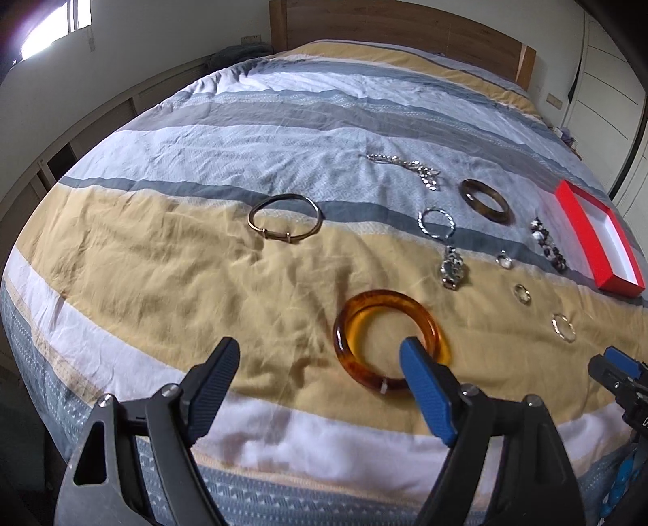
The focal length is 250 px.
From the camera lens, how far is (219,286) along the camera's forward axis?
187mm

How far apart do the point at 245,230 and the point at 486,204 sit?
0.280m

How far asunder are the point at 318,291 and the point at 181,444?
0.473 feet

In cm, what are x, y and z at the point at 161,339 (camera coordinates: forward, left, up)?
(16.0, 12.3, -5.2)

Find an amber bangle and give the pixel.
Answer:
(357, 323)

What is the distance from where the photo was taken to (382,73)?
72.9cm

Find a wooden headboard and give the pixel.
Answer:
(397, 24)

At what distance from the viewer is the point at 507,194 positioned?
10.67 inches

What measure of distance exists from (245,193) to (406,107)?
0.454 m

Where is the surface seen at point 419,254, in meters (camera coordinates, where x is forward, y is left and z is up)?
(0.205, -0.086, 0.016)

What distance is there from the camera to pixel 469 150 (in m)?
0.332

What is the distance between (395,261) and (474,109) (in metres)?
0.749

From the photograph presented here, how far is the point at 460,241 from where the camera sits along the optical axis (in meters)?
0.215

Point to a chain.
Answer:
(405,163)

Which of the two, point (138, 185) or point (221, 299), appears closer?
point (221, 299)

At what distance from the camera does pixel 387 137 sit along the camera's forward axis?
330 millimetres

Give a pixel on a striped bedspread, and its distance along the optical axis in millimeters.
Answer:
[161, 251], 204 millimeters

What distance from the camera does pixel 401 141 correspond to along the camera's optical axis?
0.325m

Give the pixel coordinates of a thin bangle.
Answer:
[285, 218]

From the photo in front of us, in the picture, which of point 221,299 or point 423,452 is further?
point 221,299

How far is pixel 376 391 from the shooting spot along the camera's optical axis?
0.142 metres

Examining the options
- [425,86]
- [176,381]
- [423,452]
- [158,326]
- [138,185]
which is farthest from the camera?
[425,86]
